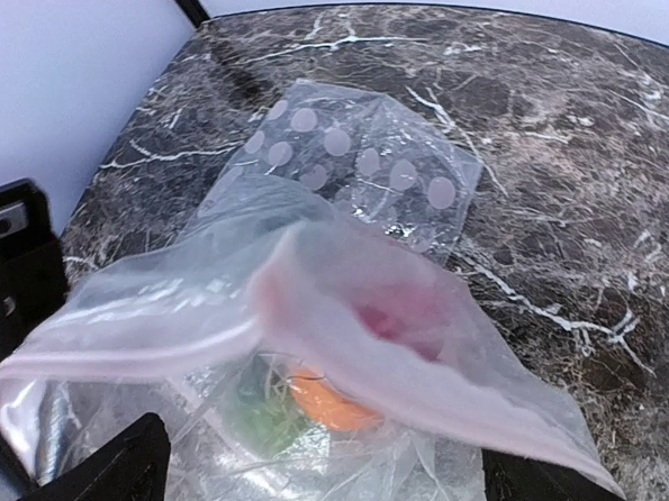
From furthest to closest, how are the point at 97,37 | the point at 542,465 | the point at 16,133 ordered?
the point at 97,37, the point at 16,133, the point at 542,465

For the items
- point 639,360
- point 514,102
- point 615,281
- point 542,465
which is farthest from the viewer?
point 514,102

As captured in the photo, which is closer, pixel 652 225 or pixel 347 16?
pixel 652 225

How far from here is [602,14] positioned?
346 mm

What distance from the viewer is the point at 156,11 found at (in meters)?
0.582

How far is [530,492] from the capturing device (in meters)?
0.068

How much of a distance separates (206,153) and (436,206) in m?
0.298

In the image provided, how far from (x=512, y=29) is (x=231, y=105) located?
376 millimetres

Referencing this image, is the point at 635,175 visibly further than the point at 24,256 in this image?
Yes

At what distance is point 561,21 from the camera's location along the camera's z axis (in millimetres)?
366

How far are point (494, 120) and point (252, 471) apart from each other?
1.282ft

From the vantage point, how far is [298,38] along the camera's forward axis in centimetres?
49.3

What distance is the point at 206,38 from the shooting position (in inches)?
23.31

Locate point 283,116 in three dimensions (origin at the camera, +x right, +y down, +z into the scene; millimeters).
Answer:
(-50, -133, 364)

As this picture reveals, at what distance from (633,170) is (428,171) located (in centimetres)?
20.2

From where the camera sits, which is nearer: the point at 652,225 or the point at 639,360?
the point at 639,360

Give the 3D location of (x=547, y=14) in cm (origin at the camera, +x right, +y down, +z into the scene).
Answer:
(28.6, -31.3, 39.3)

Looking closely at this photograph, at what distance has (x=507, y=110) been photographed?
1.124 feet

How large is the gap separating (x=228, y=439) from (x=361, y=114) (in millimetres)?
321

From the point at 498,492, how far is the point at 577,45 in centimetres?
47.0

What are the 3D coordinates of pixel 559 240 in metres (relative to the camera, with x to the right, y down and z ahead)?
(0.185, -0.007, 0.281)

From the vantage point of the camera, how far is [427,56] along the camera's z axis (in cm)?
40.3

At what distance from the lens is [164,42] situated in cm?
61.6
